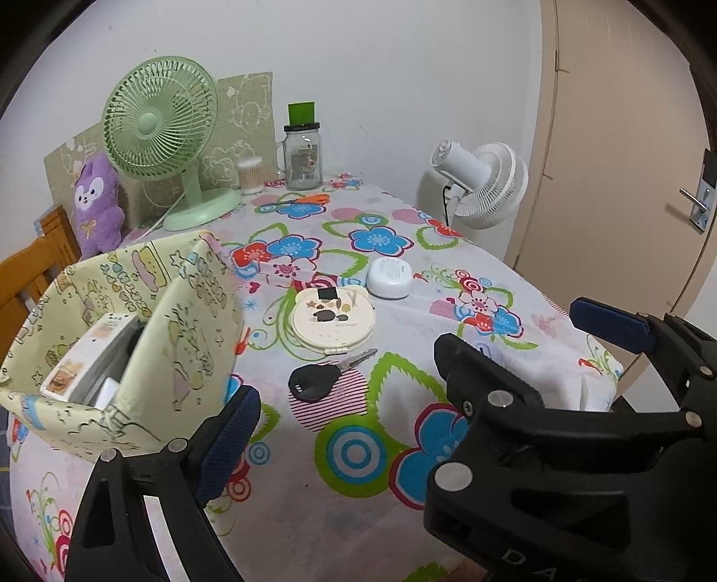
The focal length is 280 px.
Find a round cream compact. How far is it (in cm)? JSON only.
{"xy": [331, 318], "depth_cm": 23.2}
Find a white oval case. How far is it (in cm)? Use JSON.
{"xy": [388, 278], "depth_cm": 25.6}
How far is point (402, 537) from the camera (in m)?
0.115
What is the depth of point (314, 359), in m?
0.211
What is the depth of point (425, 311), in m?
0.250
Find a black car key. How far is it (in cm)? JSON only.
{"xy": [313, 381], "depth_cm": 19.1}
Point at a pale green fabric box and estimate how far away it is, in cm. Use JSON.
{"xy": [193, 323], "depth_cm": 13.7}
